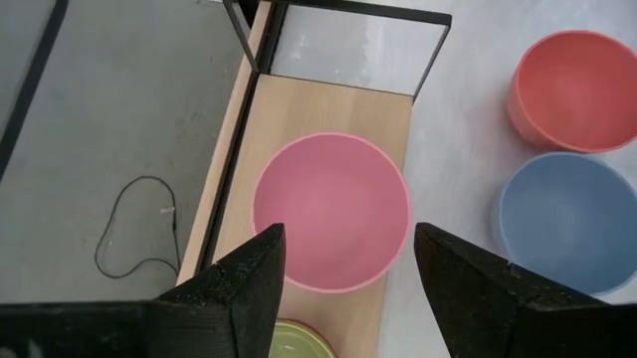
[INFO] distant one of point (188, 164), the pink bowl at (330, 210): point (188, 164)
[INFO] distant one of point (20, 25), point (346, 138): point (20, 25)
[INFO] distant one of point (601, 251), point (8, 265): point (8, 265)
[INFO] direct distance the pink bowl at (330, 210)–point (312, 197): 0.03 m
